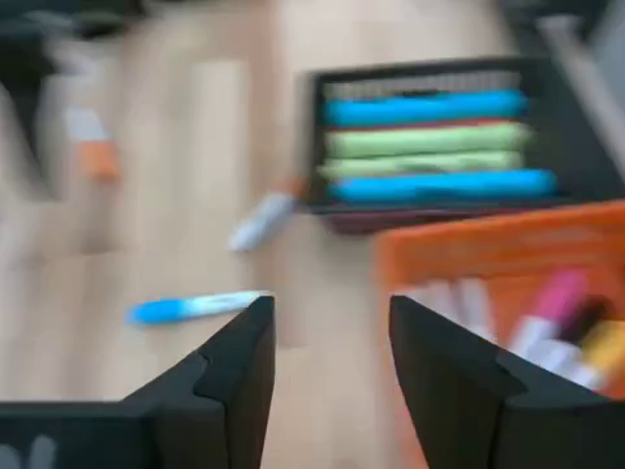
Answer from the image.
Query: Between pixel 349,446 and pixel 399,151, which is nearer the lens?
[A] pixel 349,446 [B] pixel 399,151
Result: A
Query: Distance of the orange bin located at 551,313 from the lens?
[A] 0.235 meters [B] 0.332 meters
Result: A
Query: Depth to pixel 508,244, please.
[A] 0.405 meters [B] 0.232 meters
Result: B
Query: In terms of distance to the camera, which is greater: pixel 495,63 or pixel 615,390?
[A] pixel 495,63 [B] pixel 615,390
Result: A
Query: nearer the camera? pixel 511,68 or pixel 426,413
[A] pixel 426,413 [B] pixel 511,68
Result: A
